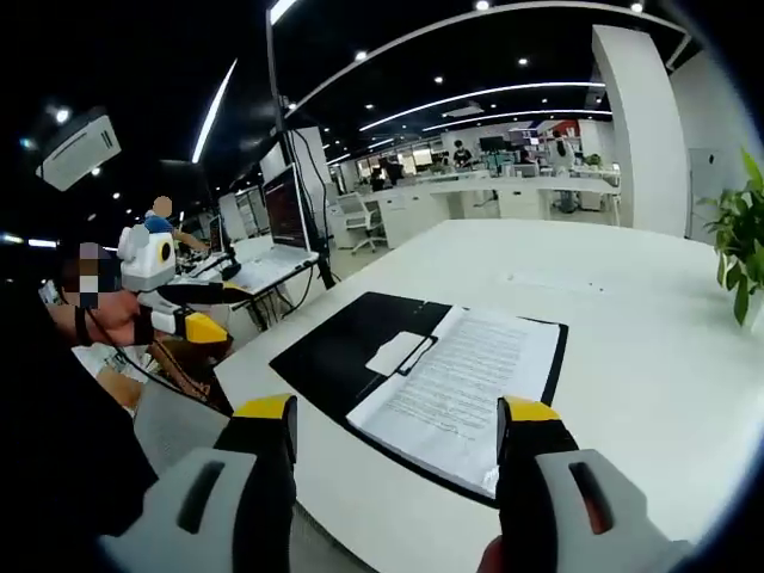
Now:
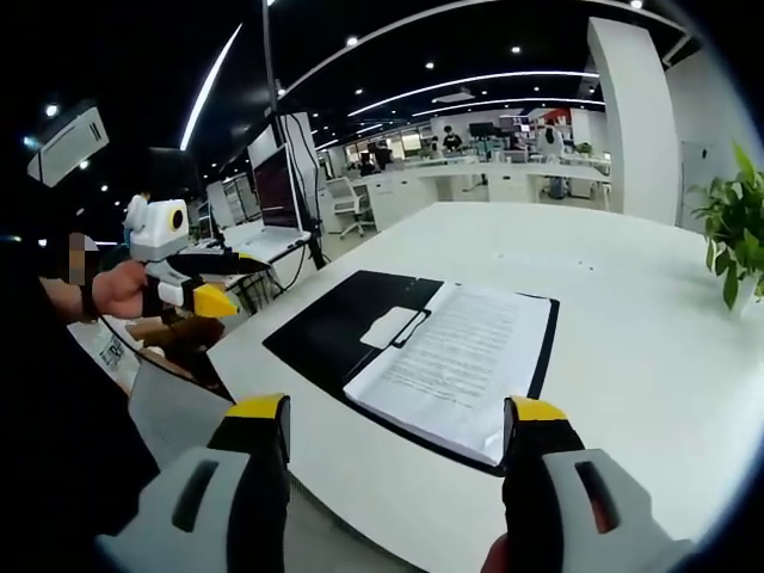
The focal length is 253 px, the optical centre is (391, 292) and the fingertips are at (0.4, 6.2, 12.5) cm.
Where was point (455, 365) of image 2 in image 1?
[459, 396]
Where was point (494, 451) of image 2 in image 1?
[494, 484]
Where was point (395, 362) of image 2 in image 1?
[399, 391]
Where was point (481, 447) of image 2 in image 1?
[481, 480]
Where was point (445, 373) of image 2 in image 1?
[449, 403]
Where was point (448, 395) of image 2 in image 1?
[450, 427]
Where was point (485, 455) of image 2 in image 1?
[485, 489]
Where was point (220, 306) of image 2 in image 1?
[211, 333]
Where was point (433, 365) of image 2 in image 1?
[437, 396]
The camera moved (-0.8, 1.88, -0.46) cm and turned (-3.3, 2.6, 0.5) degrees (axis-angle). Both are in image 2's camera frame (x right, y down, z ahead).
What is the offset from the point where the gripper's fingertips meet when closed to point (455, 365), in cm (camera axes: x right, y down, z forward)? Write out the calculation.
Match in image 1: (459, 396)
Lens distortion: too large to triangulate
Depth by eye ≈ 31.4 cm
Right of the camera ≈ 8.3 cm
Down from the camera ≈ 9.6 cm
From the fingertips = (right, down, depth) − fingertips = (8.3, 9.6, 31.4) − (0.4, 6.2, 12.5) = (7.9, 3.4, 18.9) cm
Would the fingertips close on that exact spot? no
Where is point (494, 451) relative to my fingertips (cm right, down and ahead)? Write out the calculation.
Match in image 1: (494, 484)
Lens distortion: too large to triangulate
Depth by eye ≈ 19.9 cm
Right of the camera ≈ 10.2 cm
Down from the camera ≈ 15.8 cm
From the fingertips = (right, down, depth) − fingertips = (10.2, 15.8, 19.9) − (0.4, 6.2, 12.5) = (9.8, 9.6, 7.4) cm
Would the fingertips close on that exact spot? no
